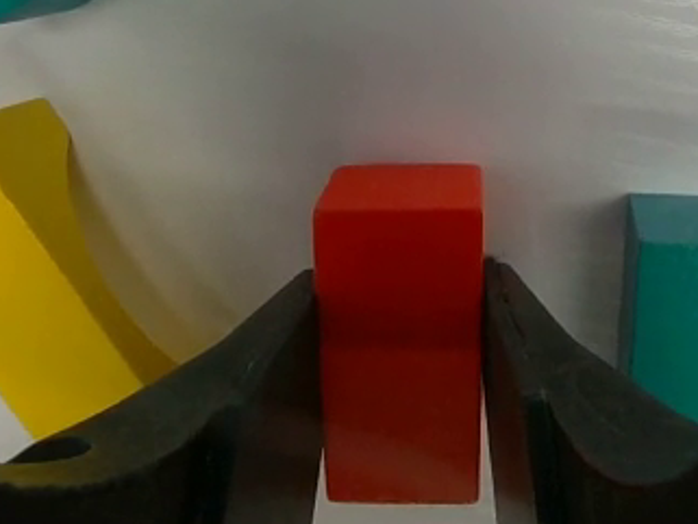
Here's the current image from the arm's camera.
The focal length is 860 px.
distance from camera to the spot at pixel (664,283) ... 118 millimeters
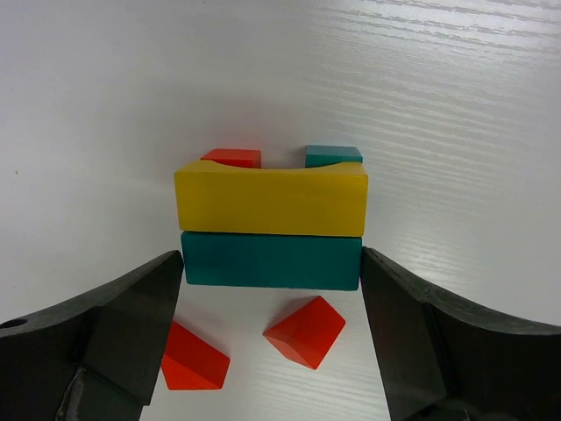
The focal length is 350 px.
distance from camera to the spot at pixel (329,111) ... 169 millimeters
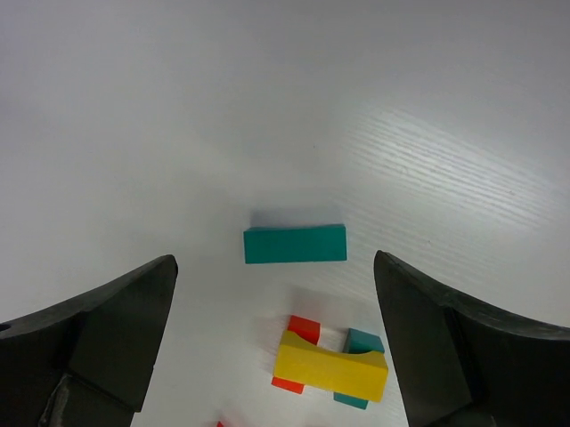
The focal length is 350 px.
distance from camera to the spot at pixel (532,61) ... 251 millimeters
